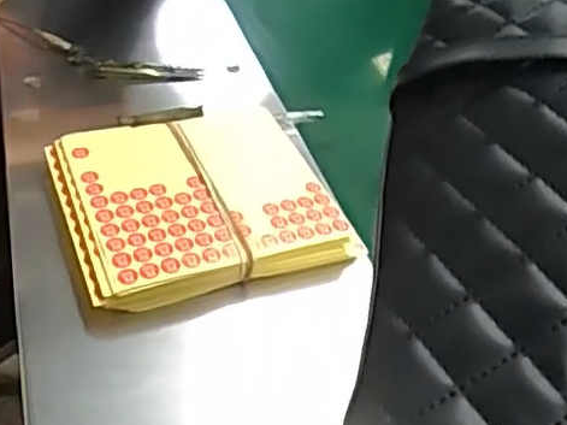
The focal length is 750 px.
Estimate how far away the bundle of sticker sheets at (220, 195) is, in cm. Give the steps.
Edge pixels: (71, 246), (322, 183)
Actual size ≈ 19.0 cm
Size in pixels = √((322 - 71)² + (246 - 183)²) = 259 px
Depth = focal length × actual size / size in pixels = 750 × 19.0 / 259 = 55.0 cm
